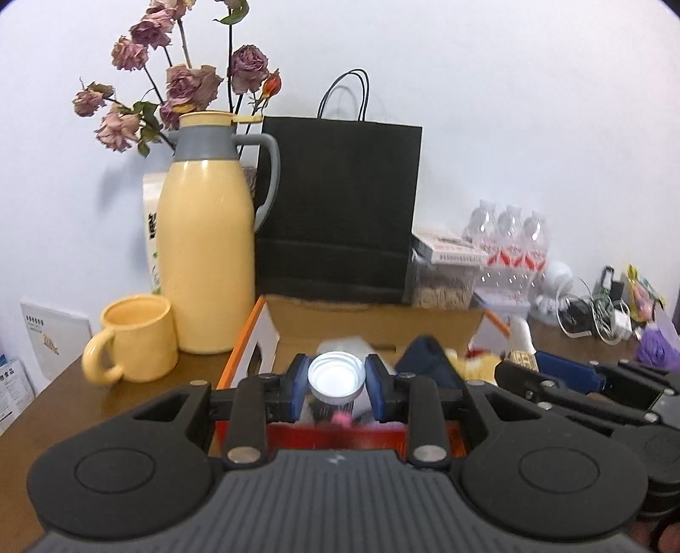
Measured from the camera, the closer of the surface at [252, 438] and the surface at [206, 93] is the surface at [252, 438].
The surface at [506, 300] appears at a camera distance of 51.4 centimetres.
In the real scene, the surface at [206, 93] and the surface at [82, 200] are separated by 53.1 centimetres, point to point.
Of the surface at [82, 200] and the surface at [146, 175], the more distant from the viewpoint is the surface at [82, 200].
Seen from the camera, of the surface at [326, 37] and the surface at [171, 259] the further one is the surface at [326, 37].
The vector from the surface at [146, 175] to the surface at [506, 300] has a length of 65.6 centimetres.
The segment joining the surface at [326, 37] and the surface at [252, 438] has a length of 65.5 centimetres.
